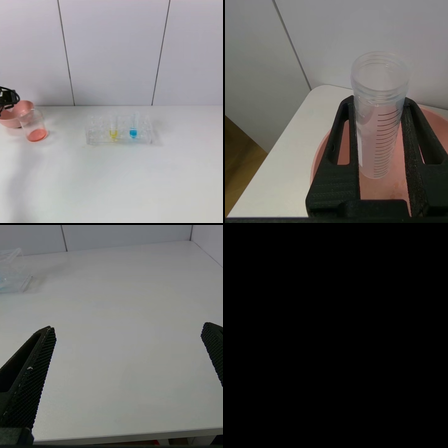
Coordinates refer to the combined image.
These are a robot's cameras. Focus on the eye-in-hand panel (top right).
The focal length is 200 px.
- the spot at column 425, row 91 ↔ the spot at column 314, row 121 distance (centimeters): 17.4
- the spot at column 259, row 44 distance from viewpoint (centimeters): 33.2
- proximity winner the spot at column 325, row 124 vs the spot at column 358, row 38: spot at column 358, row 38
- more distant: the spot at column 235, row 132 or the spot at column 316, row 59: spot at column 235, row 132
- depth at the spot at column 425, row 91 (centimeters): 27.2
